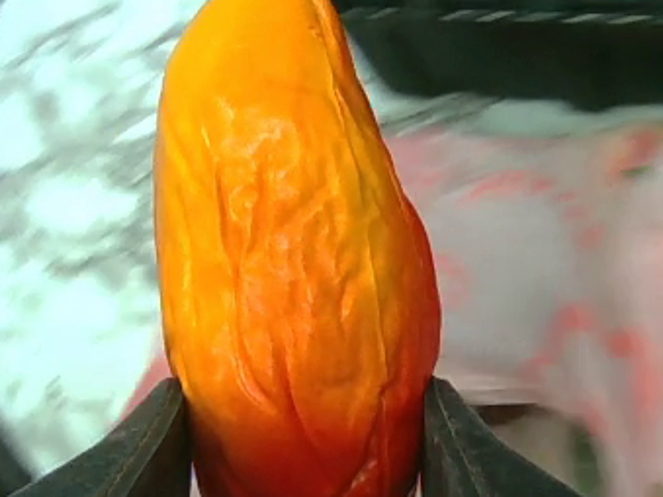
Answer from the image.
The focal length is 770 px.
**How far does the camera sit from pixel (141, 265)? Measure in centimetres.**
50.6

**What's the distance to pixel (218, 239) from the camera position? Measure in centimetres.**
12.8

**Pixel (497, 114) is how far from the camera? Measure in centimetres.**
43.1

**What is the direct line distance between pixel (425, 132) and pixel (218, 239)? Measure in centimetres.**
33.4

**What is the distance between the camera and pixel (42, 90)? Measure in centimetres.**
64.7

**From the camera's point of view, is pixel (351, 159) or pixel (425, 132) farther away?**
pixel (425, 132)

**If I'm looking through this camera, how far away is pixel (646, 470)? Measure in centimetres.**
16.5

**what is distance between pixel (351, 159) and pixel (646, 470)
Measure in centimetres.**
9.8

